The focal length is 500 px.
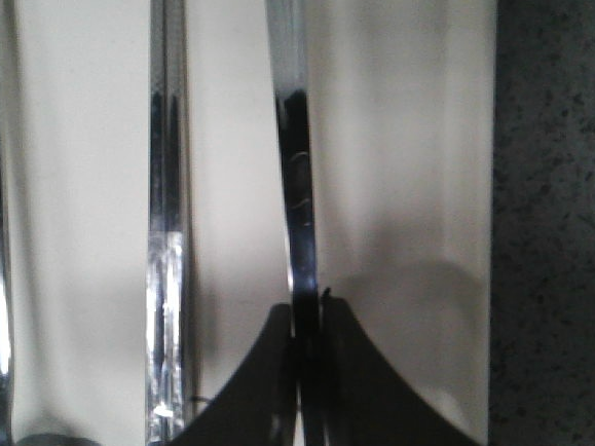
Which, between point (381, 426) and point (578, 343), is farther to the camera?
point (578, 343)

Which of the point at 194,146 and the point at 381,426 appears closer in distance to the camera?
the point at 381,426

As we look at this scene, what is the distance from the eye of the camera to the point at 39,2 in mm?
135

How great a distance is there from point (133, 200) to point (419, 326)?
83 mm

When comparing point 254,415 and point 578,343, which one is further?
point 578,343

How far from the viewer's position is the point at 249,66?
0.431 ft

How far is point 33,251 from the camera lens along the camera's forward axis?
5.61 inches

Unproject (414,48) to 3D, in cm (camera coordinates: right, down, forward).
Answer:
(3.0, -4.4, 12.6)

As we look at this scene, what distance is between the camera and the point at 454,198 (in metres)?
0.127

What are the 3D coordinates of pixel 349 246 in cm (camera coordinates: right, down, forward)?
(1.4, 0.6, 13.3)

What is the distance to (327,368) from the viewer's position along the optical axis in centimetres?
10.3

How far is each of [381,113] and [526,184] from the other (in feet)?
0.133

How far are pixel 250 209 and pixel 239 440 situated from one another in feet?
0.248

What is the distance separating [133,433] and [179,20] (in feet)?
0.370

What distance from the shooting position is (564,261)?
0.423 feet

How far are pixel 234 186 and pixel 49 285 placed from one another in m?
0.059

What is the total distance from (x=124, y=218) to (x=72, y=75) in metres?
0.041

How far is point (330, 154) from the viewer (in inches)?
5.16

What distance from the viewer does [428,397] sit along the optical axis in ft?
0.439

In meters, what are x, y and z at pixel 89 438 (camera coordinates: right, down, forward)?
(-0.058, 0.060, 0.145)

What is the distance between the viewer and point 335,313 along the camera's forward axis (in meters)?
0.106
